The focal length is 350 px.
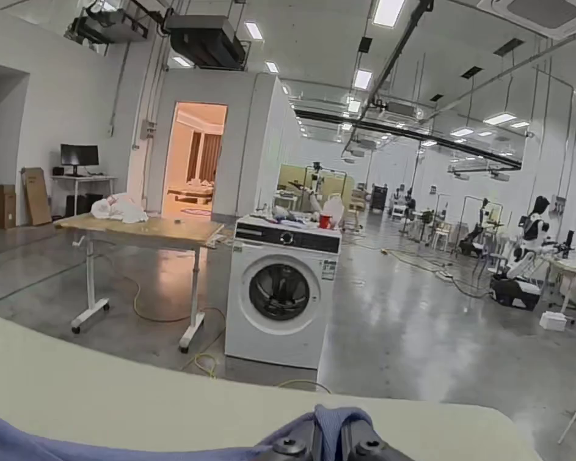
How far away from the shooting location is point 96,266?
3352 mm

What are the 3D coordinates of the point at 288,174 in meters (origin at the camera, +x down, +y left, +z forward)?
(-1.293, 0.016, 7.999)

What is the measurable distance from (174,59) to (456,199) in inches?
275.09

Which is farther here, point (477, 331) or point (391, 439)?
point (477, 331)

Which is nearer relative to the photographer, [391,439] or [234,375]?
[391,439]

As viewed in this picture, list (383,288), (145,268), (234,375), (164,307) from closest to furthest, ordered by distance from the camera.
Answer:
(234,375)
(164,307)
(145,268)
(383,288)

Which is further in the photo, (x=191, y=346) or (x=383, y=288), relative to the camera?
(x=383, y=288)

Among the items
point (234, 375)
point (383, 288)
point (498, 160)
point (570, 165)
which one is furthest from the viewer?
point (498, 160)

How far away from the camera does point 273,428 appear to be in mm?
703

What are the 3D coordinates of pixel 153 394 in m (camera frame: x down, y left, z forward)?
(0.392, 0.351, 0.768)

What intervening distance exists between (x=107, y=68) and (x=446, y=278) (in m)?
7.380

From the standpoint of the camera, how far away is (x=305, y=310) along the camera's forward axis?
1.969 m

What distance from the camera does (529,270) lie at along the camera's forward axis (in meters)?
4.165

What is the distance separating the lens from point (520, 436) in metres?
0.673

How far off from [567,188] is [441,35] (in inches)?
176.36

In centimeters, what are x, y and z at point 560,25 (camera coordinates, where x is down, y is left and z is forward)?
(-220.2, -257.5, 236.5)

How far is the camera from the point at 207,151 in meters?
7.235

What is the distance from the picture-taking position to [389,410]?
803 millimetres

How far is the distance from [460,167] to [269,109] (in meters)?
4.436

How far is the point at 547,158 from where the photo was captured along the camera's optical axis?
5413 mm

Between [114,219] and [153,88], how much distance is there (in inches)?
212.53

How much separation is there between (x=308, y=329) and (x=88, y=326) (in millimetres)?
1526

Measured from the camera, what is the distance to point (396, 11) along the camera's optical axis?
144.57 inches
